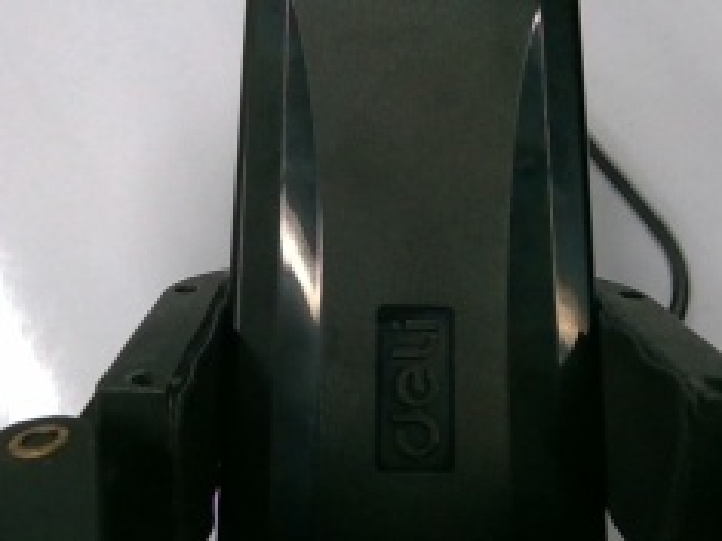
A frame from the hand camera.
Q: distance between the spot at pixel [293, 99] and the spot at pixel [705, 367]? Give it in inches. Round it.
Close to 2 in.

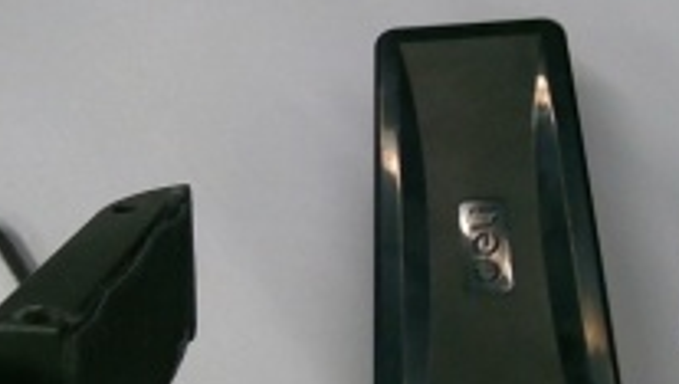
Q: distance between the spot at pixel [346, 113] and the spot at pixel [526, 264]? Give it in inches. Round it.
Close to 3 in.

